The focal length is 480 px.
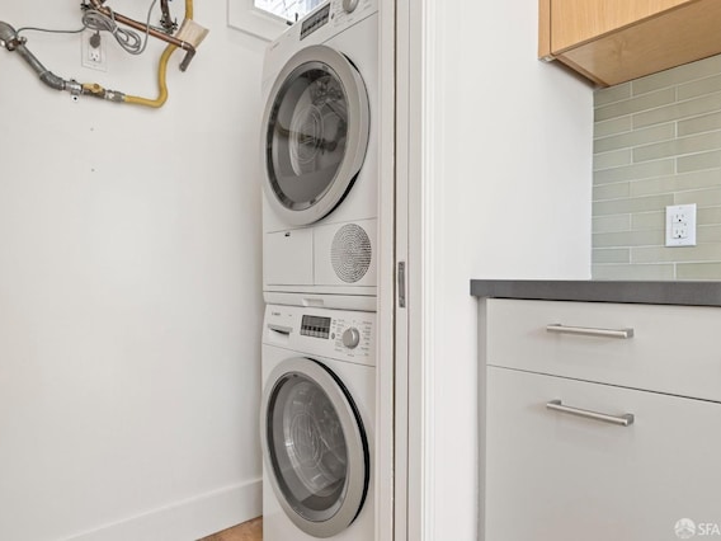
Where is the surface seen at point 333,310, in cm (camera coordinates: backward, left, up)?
(-131, 7, -11)

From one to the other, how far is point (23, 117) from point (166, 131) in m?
0.40

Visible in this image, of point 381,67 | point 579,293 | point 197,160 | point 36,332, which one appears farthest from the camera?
point 197,160

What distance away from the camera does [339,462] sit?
1.33 m

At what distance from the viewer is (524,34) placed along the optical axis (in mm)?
1287

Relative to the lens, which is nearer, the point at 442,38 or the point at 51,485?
the point at 442,38

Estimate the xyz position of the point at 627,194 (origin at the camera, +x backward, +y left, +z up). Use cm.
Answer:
(-149, -82, 23)

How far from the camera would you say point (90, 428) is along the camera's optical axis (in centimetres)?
148

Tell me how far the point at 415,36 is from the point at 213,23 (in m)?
1.03

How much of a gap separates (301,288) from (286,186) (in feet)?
1.02

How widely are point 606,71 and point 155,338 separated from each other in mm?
1649

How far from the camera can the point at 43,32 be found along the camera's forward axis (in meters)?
1.38

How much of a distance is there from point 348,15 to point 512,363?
95 centimetres

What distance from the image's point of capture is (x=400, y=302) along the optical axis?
1.07 meters

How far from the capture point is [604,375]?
0.91 metres

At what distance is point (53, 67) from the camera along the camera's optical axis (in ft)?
4.60

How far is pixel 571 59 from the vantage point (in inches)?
53.0

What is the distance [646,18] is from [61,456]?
197cm

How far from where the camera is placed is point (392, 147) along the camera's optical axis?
42.7 inches

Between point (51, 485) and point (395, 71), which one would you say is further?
point (51, 485)

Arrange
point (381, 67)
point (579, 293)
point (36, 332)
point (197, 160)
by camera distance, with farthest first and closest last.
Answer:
point (197, 160) > point (36, 332) > point (381, 67) > point (579, 293)

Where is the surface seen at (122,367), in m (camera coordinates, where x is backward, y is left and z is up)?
(-1.53, 0.77, -0.31)
